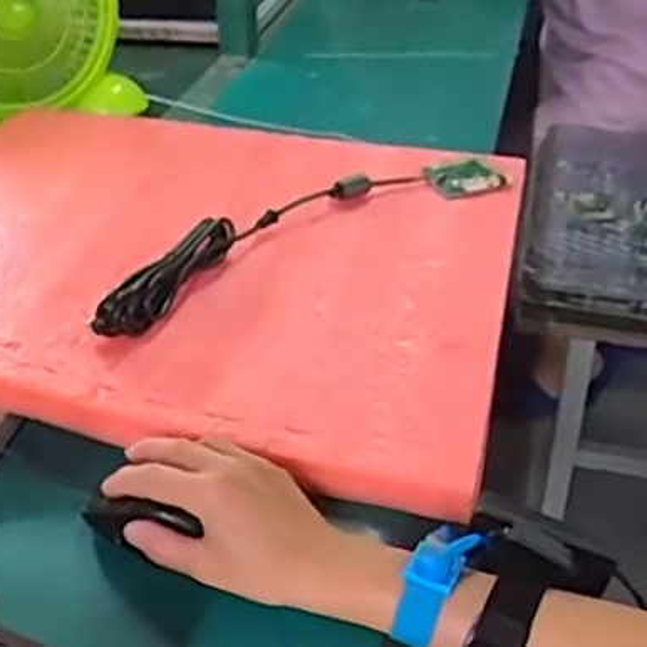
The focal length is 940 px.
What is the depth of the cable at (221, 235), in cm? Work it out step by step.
Edge pixels: (89, 322), (487, 161)
Actual span ≈ 33.1 cm
Span in the image = √((487 − 89)² + (322 − 161)²) = 429 px
Distance from the camera = focal length × actual span / span in the image = 940 × 33.1 / 429 = 72.5 cm
